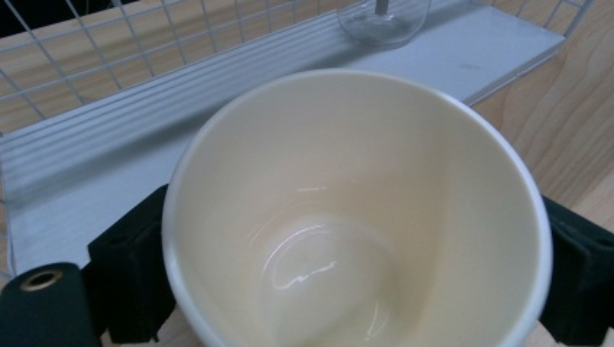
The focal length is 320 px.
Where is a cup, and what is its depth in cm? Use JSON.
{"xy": [355, 217], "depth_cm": 12.6}
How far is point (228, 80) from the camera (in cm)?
22.7
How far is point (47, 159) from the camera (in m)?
0.186
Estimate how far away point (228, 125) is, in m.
0.085
